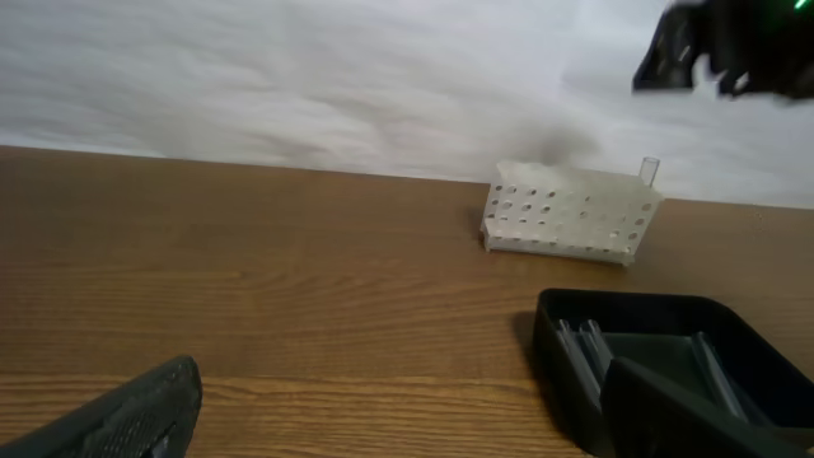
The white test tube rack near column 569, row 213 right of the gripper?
yes
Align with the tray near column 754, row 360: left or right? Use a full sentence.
Horizontally, the tray near column 754, row 360 is offset from the gripper to the right.
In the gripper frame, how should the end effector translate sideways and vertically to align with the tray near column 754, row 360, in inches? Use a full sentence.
The alignment correction needed for the tray near column 754, row 360 in the end effector's frame is 11.3in right and 6.7in down.
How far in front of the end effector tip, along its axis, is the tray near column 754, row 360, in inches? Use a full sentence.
To be level with the tray near column 754, row 360, the gripper must still advance 7.5in.
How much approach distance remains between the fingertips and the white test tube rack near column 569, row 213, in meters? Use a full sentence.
Depth-wise, along the approach, the white test tube rack near column 569, row 213 lies in front of the fingers by 0.372m.
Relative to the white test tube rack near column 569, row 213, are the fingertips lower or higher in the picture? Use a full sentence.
The fingertips are lower in the picture.
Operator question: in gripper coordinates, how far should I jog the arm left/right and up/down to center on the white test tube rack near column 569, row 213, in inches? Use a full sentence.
Aligning the claw with the white test tube rack near column 569, row 213 in the gripper frame takes 7.4in right and 4.7in down.
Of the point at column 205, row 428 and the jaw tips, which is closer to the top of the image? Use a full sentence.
The jaw tips are closer to the top edge than the point at column 205, row 428.
